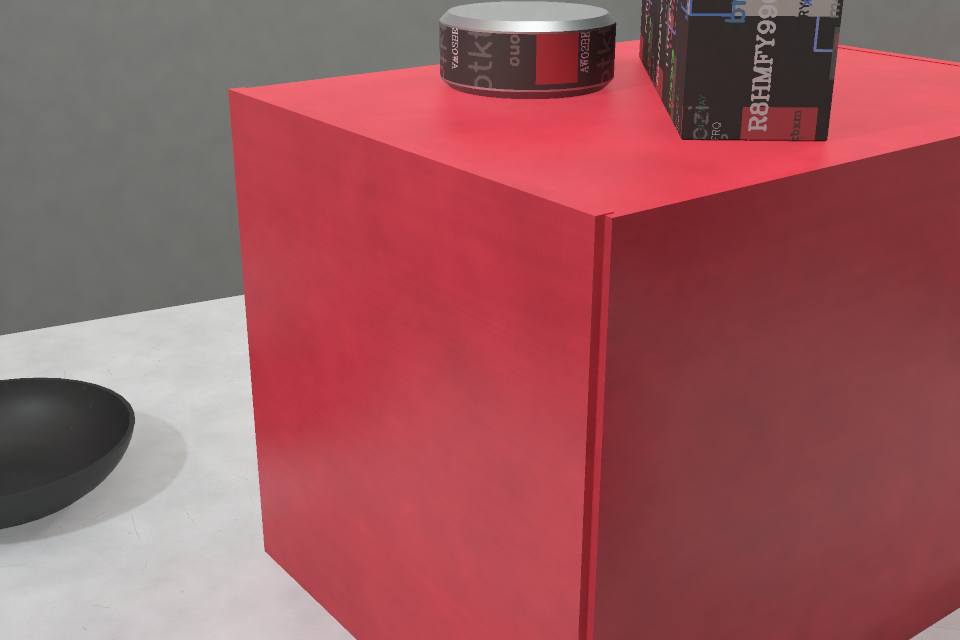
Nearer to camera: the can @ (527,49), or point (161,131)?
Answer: the can @ (527,49)
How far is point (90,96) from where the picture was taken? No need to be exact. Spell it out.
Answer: two hundred ninety-eight centimetres
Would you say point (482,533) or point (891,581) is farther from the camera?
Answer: point (891,581)
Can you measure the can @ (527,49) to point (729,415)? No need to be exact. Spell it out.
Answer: twenty centimetres
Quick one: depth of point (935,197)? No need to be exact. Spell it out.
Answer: forty-seven centimetres
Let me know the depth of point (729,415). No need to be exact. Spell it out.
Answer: forty-three centimetres
